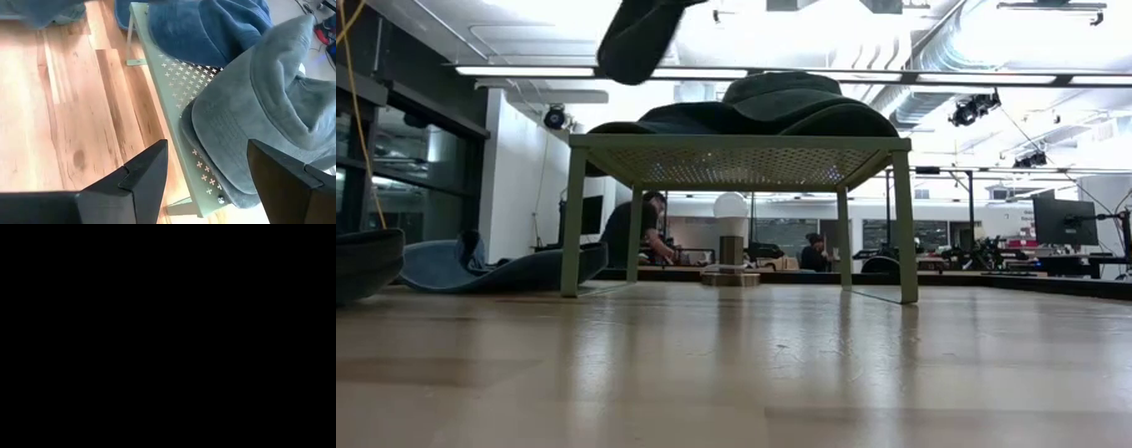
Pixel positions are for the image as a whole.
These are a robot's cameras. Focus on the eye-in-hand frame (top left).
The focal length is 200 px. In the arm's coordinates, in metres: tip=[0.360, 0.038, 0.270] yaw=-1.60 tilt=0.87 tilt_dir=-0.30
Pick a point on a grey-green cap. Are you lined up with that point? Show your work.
Grey-green cap: pixel (287, 106)
Spot straight below the gripper: (147, 192)
Error right in the picture ≈ 0.098 m
Error up in the picture ≈ 0.061 m
Picture right, in the arm's axes = (cos(yaw), sin(yaw)) = (cos(-1.60), sin(-1.60)) = (-0.029, -1.000)
Picture up, in the arm's axes = (-sin(yaw), cos(yaw)) = (1.000, -0.029)
Move = error right × picture right + error up × picture up = 0.098 × (-0.029, -1.000) + 0.061 × (1.000, -0.029) = (0.058, -0.100) m
Goal = tip + move = (0.360, 0.038) + (0.058, -0.100) = (0.418, -0.062) m
Distance to move = √(0.058² + (-0.100)²) = 0.116 m
Lined up (within 0.02 m)? 0.116 ≥ 0.02, so no
